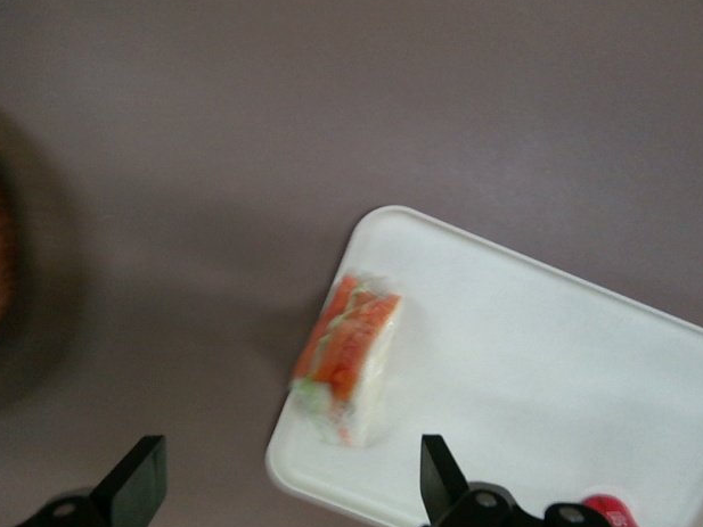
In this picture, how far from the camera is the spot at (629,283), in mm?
357 mm

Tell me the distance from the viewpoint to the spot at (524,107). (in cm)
34.2 cm

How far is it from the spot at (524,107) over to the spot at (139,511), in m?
0.350 m

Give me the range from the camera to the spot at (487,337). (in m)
0.368 m

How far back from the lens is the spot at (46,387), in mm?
392 mm

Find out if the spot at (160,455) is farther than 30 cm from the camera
nope

